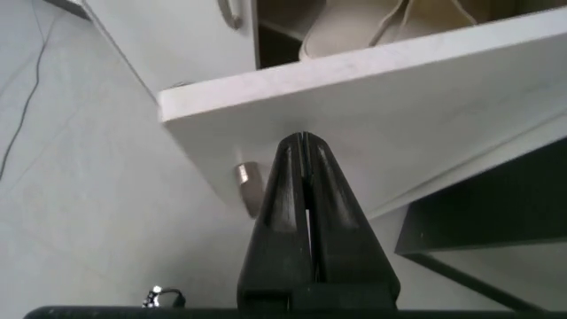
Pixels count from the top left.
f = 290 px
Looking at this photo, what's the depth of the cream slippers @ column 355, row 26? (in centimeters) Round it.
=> 37 centimeters
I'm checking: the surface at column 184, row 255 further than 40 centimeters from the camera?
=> yes
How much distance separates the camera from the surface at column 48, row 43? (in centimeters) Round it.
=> 113 centimeters
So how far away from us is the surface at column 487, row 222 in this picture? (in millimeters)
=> 512 millimeters
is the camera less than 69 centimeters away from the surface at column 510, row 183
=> yes
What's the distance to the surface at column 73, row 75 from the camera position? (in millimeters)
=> 1090 millimeters
